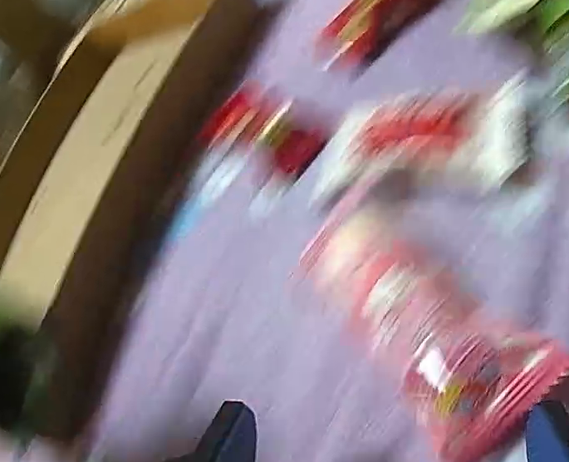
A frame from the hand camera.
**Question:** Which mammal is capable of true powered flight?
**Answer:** The bat is the only mammal capable of true powered flight.

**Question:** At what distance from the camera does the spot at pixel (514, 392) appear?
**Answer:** 10.7cm

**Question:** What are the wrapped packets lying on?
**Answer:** On the cloth

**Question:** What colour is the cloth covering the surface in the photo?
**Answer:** The cloth is light purple.

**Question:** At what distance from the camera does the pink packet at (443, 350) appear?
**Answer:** 11.9cm

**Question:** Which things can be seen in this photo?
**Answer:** There are several blurry wrapped packets, a cardboard box, a cloth, something leafy and green in a corner, and dark gripper tips at the bottom edge.

